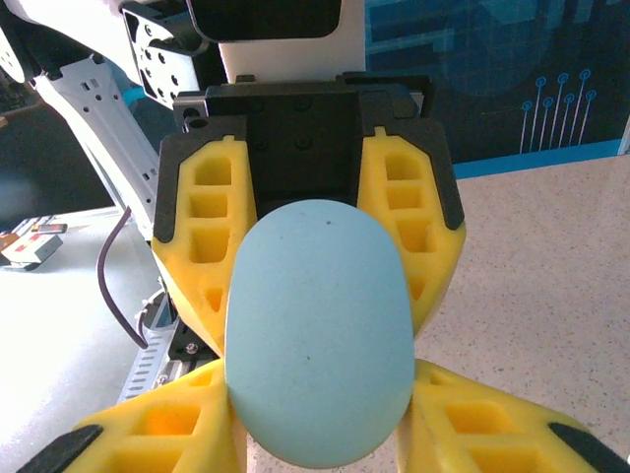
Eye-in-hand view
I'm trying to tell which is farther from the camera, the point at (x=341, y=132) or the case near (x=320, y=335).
point at (x=341, y=132)
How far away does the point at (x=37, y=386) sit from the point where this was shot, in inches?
19.8
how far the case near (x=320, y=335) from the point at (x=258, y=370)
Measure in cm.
1.5
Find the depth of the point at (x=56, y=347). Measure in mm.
553
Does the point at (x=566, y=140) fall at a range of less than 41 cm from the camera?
No.
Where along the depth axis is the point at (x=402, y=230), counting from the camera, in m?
0.108
